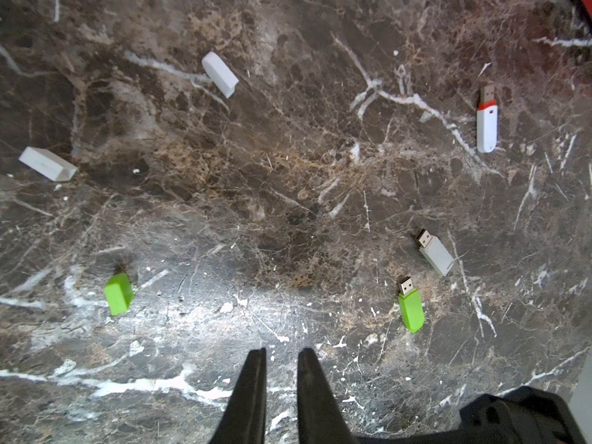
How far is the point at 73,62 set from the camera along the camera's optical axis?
12.2cm

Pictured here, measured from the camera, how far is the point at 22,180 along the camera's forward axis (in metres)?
0.122

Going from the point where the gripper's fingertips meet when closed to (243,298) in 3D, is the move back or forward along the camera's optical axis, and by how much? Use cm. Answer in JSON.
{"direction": "forward", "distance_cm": 8.9}

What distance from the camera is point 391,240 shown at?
23.0 centimetres

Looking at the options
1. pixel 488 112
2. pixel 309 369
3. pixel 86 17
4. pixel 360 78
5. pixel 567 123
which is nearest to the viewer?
pixel 309 369

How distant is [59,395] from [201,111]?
7.45 inches

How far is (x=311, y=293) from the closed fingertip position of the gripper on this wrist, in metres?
0.113

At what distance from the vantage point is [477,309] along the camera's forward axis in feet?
0.988

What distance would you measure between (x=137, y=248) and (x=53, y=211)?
0.151 ft

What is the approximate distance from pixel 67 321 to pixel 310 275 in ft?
0.533

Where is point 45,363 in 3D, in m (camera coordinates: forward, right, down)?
(0.140, -0.152, 0.080)

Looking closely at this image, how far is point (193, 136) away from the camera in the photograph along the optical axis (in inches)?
5.95

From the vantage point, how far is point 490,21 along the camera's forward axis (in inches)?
9.02

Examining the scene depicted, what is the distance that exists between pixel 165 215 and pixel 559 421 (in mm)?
212

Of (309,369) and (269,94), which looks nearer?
(309,369)

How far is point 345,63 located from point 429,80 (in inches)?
3.23

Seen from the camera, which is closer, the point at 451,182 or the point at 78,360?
the point at 78,360

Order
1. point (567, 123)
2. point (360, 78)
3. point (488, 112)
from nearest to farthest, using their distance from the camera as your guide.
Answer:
point (360, 78) → point (488, 112) → point (567, 123)

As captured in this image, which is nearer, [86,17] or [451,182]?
[86,17]

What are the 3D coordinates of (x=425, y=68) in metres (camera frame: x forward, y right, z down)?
(0.211, 0.105, -0.118)

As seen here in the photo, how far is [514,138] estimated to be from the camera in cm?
27.0

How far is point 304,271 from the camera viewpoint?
20.0cm

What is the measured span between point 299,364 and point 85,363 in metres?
0.154

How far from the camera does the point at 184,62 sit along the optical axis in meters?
0.142

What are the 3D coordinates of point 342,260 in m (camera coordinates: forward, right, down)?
(0.212, 0.038, 0.030)

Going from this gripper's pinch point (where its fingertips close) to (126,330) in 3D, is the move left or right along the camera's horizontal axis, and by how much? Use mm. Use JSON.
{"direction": "left", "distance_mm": 105}

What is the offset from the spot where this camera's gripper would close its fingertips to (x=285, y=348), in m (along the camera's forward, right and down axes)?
(0.111, -0.003, 0.048)
